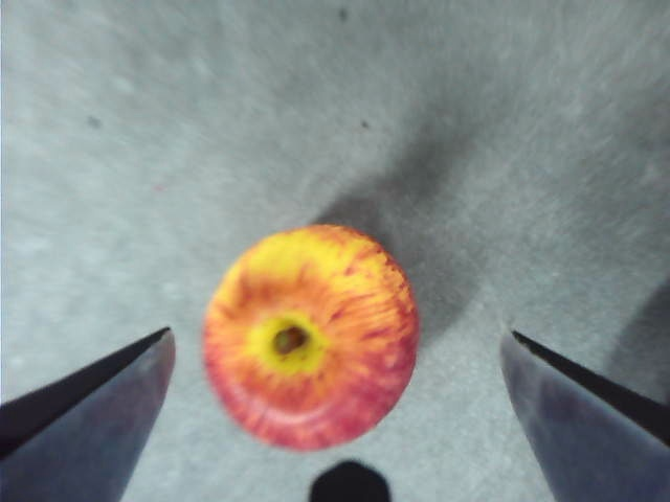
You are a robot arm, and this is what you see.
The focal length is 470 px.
> Would you say the red apple at (310,336) lies more than 0.083 m from where the camera is? Yes or no?
yes
> Which is at less depth: the surface at (642,80) or the surface at (348,342)?
surface at (348,342)
> What's nearer the camera in this picture, the surface at (646,477) or the surface at (269,373)?
surface at (646,477)
> Camera distance of the surface at (159,166) (m)? Number only.
0.215
> What distance separates the surface at (251,211) from the camera (m)? Number only.
0.210
